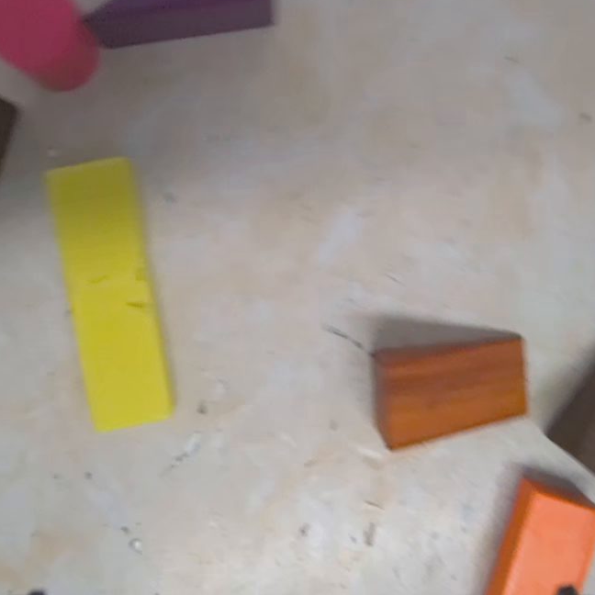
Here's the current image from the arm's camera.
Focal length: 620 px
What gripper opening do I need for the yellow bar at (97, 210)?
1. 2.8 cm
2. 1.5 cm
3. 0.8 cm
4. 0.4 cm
1.
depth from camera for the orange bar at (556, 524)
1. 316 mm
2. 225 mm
2.
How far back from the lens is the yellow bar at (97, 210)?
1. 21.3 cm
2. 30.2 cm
1.
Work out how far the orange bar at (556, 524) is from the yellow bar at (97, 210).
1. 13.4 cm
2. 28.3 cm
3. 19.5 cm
3.
